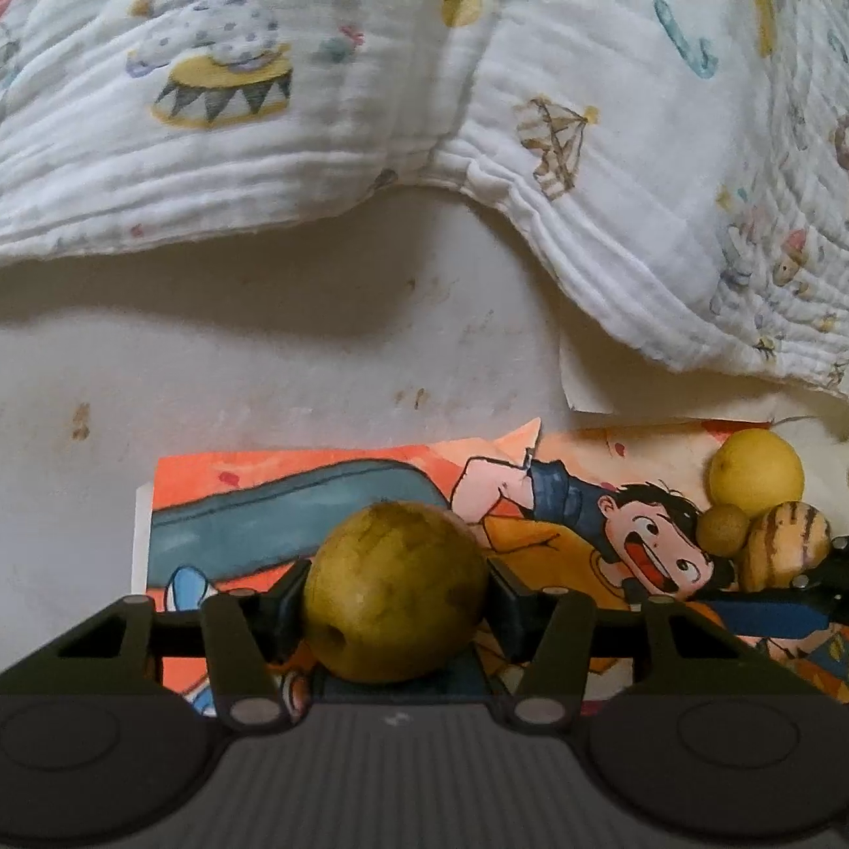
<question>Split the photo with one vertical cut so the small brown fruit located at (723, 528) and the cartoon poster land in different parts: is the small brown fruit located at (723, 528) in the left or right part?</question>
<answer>right</answer>
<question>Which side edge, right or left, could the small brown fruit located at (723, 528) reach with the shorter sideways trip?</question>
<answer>right</answer>
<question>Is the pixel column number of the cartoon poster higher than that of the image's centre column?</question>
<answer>yes</answer>
